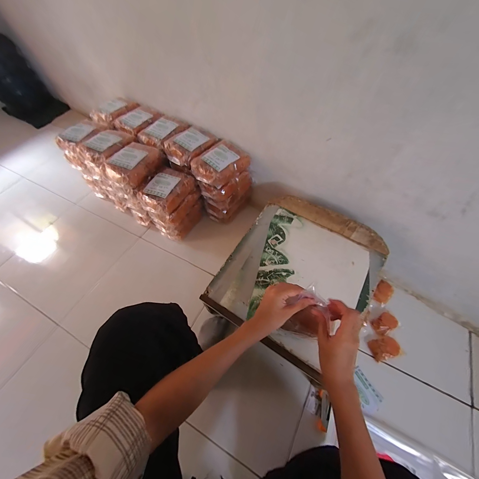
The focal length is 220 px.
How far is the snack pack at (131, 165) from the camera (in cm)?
76.6
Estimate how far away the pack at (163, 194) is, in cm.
76.1
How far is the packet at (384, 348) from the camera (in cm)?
65.9
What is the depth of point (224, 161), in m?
0.723
